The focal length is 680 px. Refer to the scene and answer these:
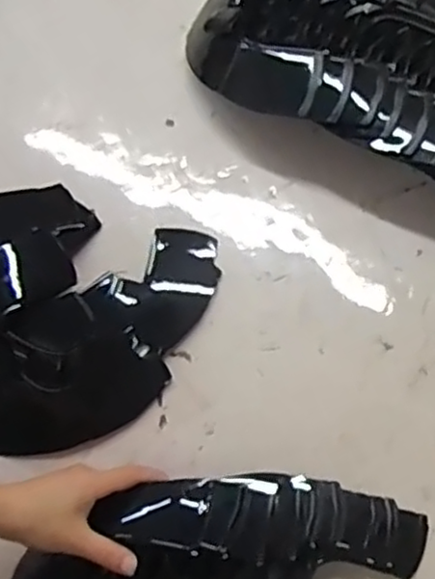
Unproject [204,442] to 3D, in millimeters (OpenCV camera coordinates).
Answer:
(-10, 129, 569)

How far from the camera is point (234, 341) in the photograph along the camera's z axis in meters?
0.593

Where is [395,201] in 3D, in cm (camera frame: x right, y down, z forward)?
(16.4, -8.0, 62.2)

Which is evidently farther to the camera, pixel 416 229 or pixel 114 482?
pixel 416 229

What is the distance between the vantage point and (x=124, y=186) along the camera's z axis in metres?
0.656

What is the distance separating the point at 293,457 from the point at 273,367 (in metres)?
0.079

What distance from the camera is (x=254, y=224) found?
2.055 feet

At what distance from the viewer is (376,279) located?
1.956 feet

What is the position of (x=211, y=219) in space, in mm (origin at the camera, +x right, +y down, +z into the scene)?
(-3, -62, 637)

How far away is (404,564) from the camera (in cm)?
51.6

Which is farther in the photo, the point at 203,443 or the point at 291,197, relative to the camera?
the point at 291,197

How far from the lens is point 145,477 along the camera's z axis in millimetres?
520

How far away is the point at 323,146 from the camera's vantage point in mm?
637

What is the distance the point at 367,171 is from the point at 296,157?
0.067 m

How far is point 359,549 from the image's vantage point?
0.510 meters

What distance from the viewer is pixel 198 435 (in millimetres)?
571

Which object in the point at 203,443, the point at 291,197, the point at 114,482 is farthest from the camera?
the point at 291,197

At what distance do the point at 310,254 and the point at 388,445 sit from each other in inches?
7.15

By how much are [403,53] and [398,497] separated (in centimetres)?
37.9

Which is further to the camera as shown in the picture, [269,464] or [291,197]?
[291,197]

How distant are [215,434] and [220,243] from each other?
17.3 cm

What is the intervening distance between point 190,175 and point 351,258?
0.169 meters

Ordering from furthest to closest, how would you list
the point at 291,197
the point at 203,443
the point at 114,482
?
1. the point at 291,197
2. the point at 203,443
3. the point at 114,482
